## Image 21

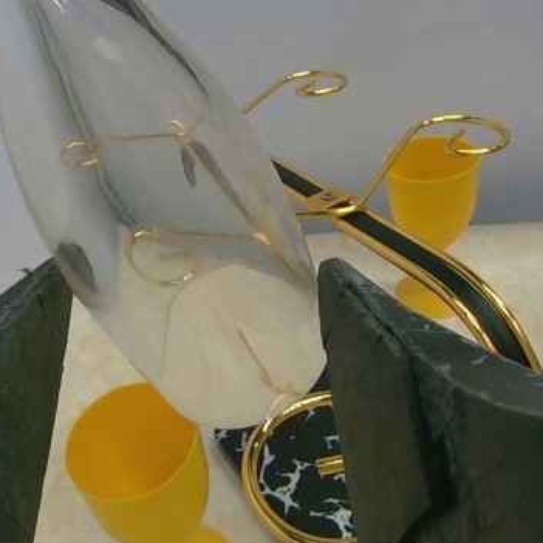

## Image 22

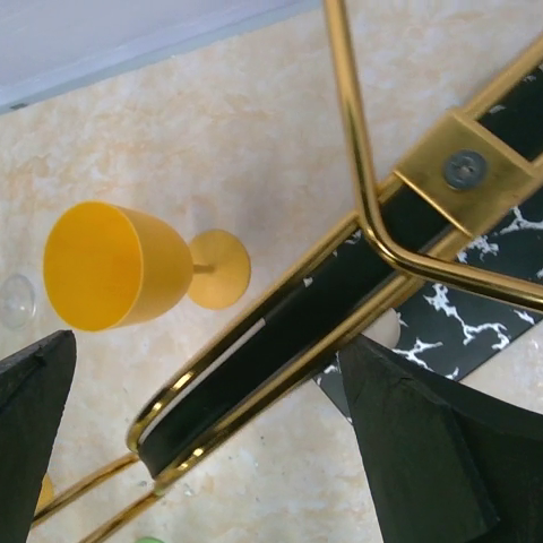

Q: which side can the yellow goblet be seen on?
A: left
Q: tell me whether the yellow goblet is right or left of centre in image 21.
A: left
